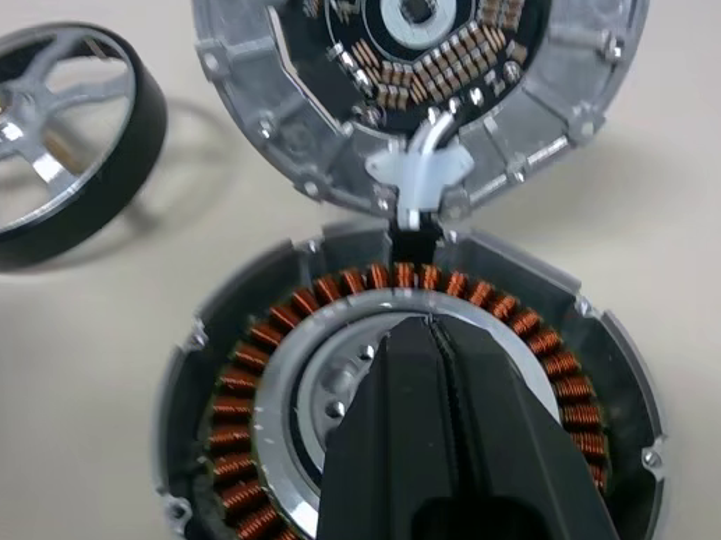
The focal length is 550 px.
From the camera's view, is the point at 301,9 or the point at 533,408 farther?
the point at 301,9

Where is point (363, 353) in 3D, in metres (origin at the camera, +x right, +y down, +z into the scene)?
(0.001, 0.018, 0.117)

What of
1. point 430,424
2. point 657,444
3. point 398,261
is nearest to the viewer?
point 430,424

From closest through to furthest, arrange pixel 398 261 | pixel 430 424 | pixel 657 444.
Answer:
pixel 430 424 → pixel 657 444 → pixel 398 261

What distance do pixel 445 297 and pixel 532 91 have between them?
0.05 meters

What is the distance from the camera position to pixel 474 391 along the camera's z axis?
6.9 cm

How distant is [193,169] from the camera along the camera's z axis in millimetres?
196

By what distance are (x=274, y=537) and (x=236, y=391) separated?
1.18 inches

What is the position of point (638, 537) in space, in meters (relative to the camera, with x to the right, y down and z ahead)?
(0.046, 0.044, 0.089)

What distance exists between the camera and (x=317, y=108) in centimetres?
12.4

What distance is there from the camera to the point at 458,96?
125 mm

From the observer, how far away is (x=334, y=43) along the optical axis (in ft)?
0.39

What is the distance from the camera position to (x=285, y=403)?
10.9 centimetres

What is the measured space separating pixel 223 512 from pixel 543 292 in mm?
81

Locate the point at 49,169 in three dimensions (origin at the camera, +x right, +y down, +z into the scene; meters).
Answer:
(-0.086, -0.028, 0.153)

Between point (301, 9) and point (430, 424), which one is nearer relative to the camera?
point (430, 424)

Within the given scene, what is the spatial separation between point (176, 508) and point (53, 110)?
0.412 ft

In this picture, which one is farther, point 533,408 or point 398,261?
point 398,261

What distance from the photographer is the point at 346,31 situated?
0.392ft

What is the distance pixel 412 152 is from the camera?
0.13 metres

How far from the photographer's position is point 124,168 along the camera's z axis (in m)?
0.15

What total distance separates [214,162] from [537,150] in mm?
118

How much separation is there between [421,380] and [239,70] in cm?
8.2
